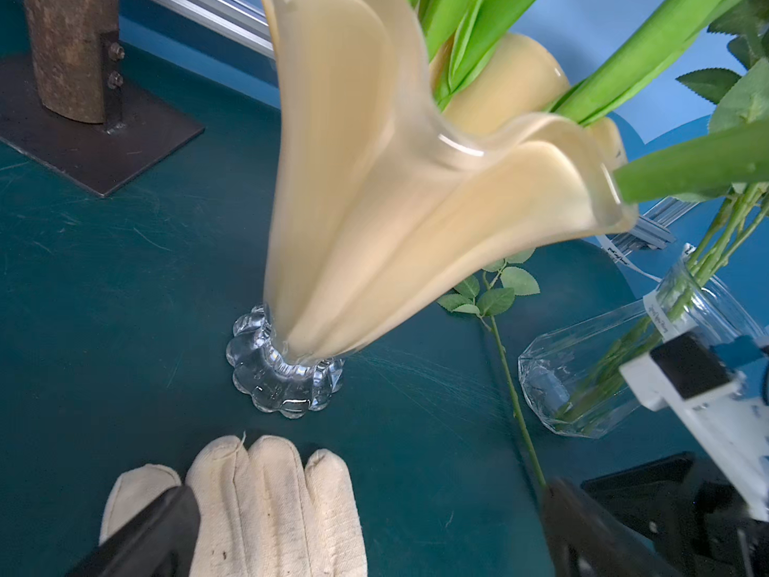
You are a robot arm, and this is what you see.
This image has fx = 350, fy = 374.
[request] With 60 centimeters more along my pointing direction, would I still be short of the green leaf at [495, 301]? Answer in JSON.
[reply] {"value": false}
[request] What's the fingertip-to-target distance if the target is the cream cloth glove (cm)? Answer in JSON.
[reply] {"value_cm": 14.0}
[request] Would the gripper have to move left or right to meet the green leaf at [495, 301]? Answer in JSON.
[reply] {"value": "right"}
